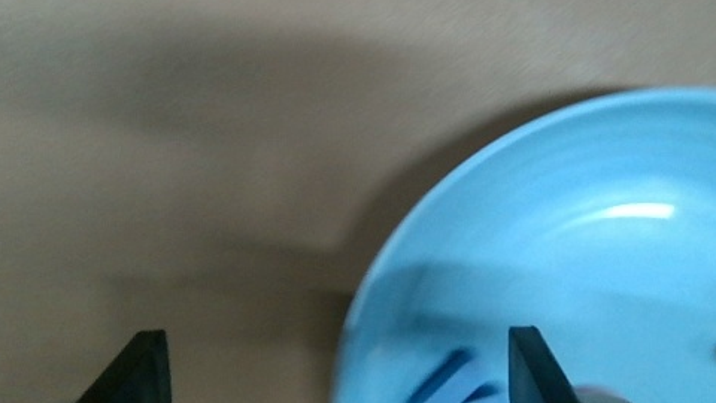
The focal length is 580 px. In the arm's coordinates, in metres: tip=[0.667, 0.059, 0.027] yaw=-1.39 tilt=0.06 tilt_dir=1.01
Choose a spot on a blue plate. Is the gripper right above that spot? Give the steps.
Blue plate: pixel (624, 226)
Spot straight below the gripper: (342, 322)
Gap right in the image ≈ 0.092 m
Gap up in the image ≈ 0.024 m
Image right, in the arm's axes = (cos(yaw), sin(yaw)) = (cos(-1.39), sin(-1.39)) = (0.180, -0.984)
Image up, in the arm's axes = (-sin(yaw), cos(yaw)) = (0.984, 0.180)
Move = gap right × image right + gap up × image up = 0.092 × (0.180, -0.984) + 0.024 × (0.984, 0.180) = (0.040, -0.086) m
New position = tip + move = (0.667, 0.059) + (0.040, -0.086) = (0.707, -0.027) m
Distance to move = √(0.040² + (-0.086)²) = 0.095 m
Lined up (within 0.02 m)? 0.095 ≥ 0.02, so no
